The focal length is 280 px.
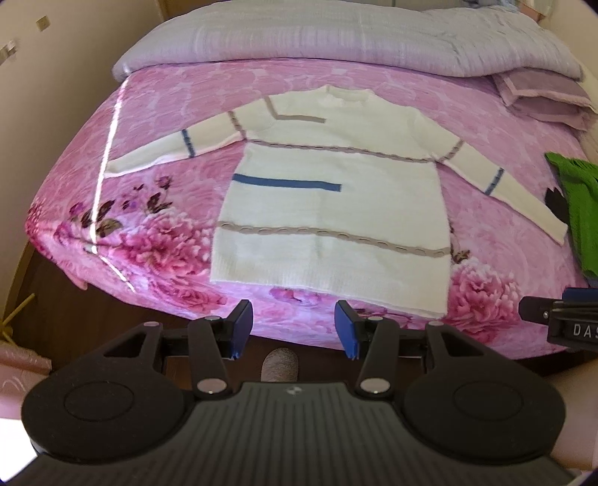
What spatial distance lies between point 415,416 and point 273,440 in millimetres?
31

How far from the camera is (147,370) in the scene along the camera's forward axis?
62mm

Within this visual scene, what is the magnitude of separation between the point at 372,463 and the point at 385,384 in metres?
0.025

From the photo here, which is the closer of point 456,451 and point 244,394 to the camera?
point 456,451

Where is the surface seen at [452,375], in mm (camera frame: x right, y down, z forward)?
(41, 34, 60)

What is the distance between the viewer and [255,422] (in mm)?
51

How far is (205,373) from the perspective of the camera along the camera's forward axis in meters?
0.066

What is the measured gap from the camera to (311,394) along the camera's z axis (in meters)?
0.060

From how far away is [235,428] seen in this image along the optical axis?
0.158 ft

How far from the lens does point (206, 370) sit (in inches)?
2.66

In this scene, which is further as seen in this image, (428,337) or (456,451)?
(428,337)

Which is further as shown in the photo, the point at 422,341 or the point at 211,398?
the point at 422,341

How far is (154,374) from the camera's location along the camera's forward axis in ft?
0.201

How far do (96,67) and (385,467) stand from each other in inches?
50.32

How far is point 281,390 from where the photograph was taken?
0.062m

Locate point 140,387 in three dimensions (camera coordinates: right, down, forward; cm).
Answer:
(-3.9, 3.5, 5.5)

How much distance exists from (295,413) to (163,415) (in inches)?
1.16

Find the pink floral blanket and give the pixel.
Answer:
(157, 239)
